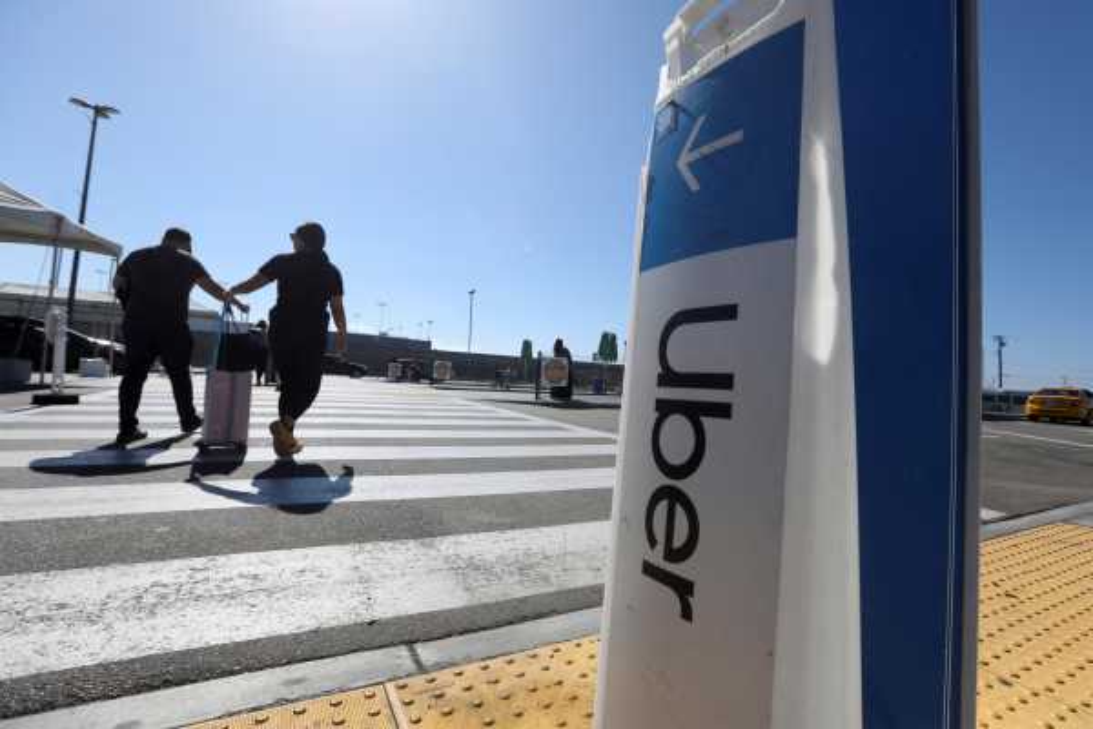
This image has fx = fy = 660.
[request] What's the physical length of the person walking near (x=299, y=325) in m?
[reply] 1.74 m.
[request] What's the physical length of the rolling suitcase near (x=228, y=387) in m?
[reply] 1.01 m.
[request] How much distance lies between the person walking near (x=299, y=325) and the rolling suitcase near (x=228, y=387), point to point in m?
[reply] 0.68 m.
